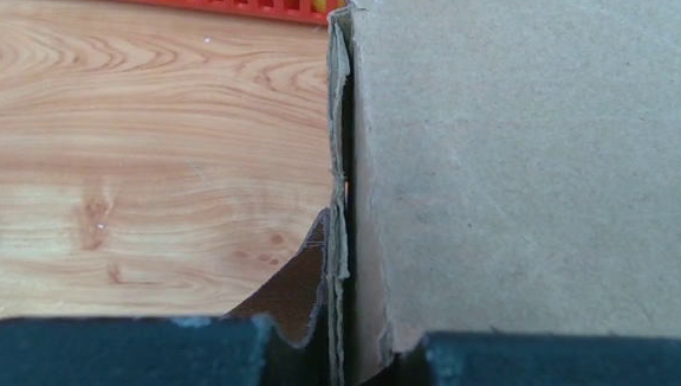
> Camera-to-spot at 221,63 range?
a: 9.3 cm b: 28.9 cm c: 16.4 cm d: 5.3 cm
b: 28.9 cm
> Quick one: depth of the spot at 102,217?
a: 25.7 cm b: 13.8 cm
a: 25.7 cm
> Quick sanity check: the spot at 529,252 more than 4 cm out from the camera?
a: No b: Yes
b: Yes
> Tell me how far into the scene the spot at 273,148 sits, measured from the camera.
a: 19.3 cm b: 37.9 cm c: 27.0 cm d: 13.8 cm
c: 27.0 cm
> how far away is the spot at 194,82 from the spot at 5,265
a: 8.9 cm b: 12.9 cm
b: 12.9 cm
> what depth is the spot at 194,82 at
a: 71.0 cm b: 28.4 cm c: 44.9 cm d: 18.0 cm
b: 28.4 cm
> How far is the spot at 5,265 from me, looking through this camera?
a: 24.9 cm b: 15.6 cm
a: 24.9 cm
